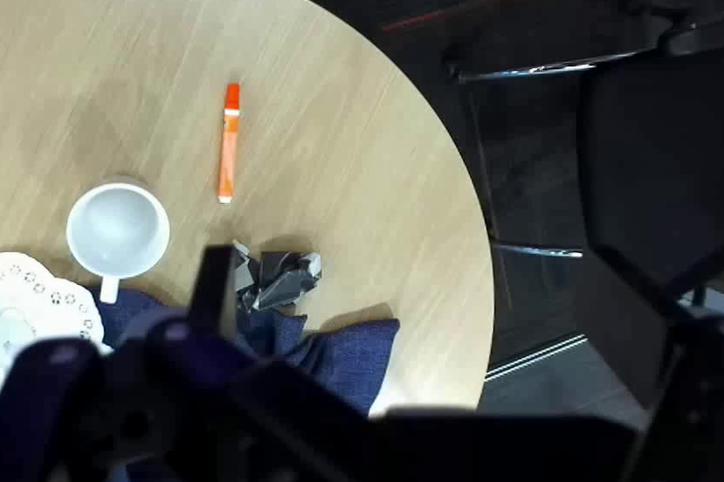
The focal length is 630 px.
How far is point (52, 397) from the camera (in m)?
0.097
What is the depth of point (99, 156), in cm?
67.3
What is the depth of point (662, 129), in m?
1.200
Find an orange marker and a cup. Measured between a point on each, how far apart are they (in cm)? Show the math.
Orange marker: pixel (231, 129), depth ≈ 69.3 cm
Cup: pixel (116, 231), depth ≈ 67.3 cm
Gap across the image ≈ 16.3 cm
Depth gap = 69.3 - 67.3 = 2.0 cm
Distance = √(gap across the image² + depth gap²) = √(16.3² + 2.0²) = 16.4 cm
